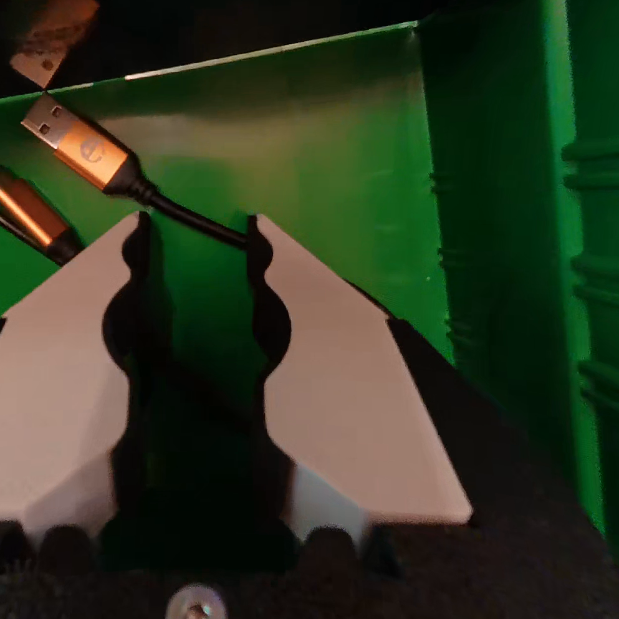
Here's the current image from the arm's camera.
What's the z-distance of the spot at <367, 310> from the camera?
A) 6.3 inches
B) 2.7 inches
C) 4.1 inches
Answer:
C) 4.1 inches
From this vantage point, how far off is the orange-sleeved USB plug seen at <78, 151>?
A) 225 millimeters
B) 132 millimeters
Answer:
B) 132 millimeters
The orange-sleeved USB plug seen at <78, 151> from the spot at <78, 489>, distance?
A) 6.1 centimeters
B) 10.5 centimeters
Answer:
B) 10.5 centimeters
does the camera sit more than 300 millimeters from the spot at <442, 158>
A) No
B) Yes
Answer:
A) No
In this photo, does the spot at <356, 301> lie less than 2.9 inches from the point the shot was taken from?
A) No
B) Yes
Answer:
A) No
